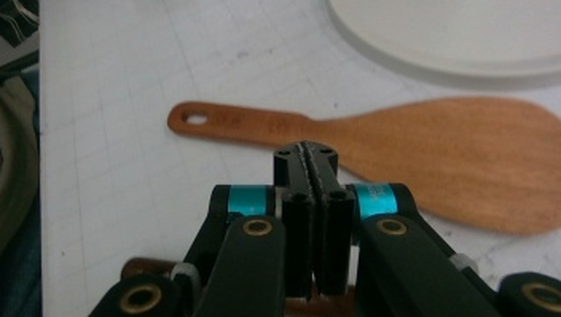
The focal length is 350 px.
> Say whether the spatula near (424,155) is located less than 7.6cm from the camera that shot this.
no
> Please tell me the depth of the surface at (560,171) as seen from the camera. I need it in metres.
That's 0.161m.
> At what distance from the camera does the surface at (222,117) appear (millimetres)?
Close to 213mm.
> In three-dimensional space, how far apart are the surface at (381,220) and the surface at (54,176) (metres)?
~0.235m
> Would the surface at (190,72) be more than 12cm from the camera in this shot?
yes
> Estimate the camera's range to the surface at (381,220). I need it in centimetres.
Estimated at 7.0cm.
